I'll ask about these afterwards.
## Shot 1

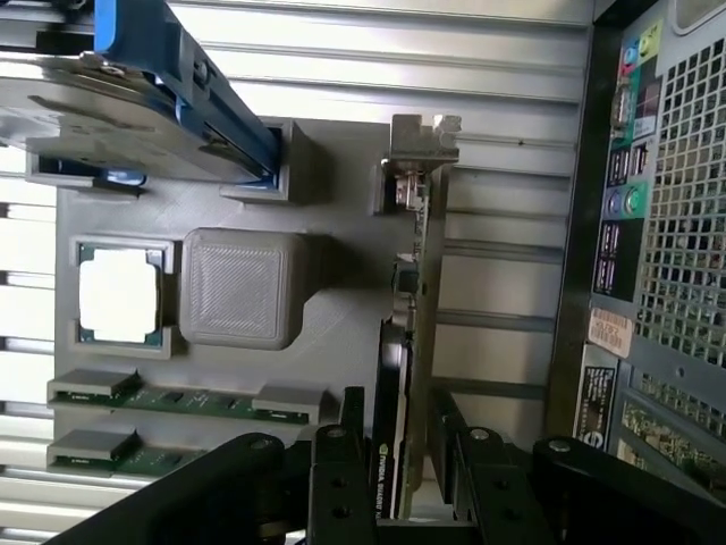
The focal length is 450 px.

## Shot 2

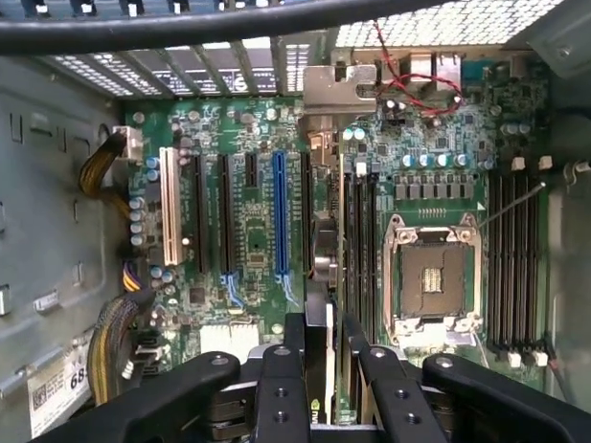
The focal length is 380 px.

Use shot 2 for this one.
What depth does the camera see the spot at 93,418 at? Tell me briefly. 7.7 centimeters.
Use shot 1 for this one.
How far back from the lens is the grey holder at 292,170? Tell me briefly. Close to 20.9 centimeters.
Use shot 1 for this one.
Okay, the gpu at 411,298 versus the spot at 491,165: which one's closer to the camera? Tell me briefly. The gpu at 411,298 is the nearer one.
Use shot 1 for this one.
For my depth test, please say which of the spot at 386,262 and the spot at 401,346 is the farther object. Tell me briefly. The spot at 386,262, by depth.
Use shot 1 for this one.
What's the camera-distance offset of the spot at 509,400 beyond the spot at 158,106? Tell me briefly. I'd say 14.2 centimeters.
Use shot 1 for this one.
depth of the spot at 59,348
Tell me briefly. The spot at 59,348 sits about 25.6 centimeters away.
